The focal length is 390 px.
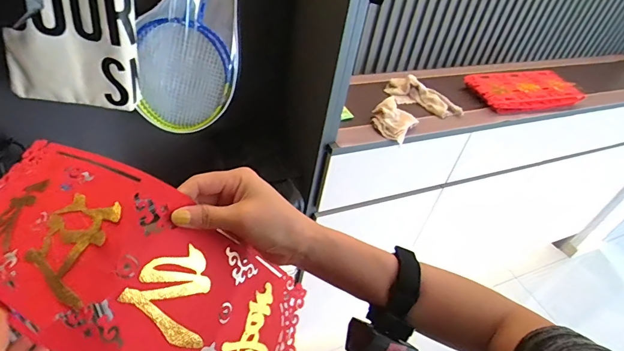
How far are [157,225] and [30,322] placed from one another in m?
0.105

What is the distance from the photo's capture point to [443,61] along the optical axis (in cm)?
115.8

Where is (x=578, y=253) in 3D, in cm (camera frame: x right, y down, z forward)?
(137.5, 40.4, 199.1)

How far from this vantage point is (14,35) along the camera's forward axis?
0.658m

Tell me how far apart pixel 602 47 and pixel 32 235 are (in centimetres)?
200.9

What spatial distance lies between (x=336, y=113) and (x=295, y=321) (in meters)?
0.434

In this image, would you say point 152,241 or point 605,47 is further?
point 605,47

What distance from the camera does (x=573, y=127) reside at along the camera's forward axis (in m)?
1.172

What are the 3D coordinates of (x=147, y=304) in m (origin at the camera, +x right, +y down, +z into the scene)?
(-0.127, 0.099, 0.298)

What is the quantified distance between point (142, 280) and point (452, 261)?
2056 mm

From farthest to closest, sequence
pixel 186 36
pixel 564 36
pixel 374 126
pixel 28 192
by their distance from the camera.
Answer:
1. pixel 564 36
2. pixel 374 126
3. pixel 186 36
4. pixel 28 192

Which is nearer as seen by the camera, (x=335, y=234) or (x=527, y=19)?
(x=335, y=234)

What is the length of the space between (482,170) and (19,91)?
3.629 ft

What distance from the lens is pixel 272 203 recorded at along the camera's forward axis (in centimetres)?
33.2

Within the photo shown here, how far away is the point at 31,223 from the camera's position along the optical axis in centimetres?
32.0

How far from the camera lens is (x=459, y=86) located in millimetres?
1084

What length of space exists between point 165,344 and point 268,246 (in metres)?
0.109

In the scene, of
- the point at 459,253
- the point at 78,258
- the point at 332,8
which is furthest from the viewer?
the point at 459,253

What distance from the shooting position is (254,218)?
0.319 metres

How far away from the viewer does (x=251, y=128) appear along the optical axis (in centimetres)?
100.5

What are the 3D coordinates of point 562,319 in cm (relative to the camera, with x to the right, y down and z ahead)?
(136.9, 78.6, 211.2)

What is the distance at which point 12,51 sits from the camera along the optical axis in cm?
67.2

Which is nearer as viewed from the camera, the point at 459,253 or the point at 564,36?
the point at 564,36
